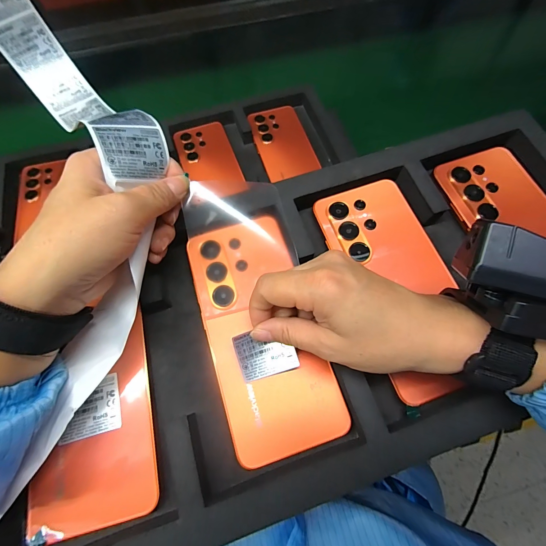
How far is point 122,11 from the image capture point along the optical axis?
28.80 inches

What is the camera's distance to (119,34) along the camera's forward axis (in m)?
0.602

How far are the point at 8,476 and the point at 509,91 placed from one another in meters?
2.014

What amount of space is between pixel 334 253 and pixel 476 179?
173 millimetres

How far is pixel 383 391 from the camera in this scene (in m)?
0.207

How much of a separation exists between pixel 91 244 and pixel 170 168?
8.0 cm

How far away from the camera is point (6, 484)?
15.7cm

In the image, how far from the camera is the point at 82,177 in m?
0.157

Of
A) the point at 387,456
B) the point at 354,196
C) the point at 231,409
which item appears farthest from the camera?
the point at 354,196

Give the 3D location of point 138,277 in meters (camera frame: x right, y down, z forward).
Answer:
(-0.083, 0.003, 0.180)

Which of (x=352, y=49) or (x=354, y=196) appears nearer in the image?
(x=354, y=196)

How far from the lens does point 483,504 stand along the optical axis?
900 mm

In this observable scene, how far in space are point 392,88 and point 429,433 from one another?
1.952m

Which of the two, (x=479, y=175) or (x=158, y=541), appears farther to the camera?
(x=479, y=175)

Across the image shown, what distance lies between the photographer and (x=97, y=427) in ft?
0.627

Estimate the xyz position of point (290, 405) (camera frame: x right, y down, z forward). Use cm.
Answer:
(1.2, 8.9, 19.8)

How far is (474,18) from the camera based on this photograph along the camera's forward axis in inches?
51.67

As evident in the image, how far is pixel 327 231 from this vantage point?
0.790 ft

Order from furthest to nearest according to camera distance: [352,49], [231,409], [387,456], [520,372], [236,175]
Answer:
[352,49] → [236,175] → [231,409] → [387,456] → [520,372]

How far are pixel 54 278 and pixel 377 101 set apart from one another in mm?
2000

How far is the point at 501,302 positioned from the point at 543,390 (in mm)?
54

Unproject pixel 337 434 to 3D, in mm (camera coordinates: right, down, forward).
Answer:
(42, 105, 191)

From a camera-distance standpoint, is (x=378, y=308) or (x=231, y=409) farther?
(x=231, y=409)
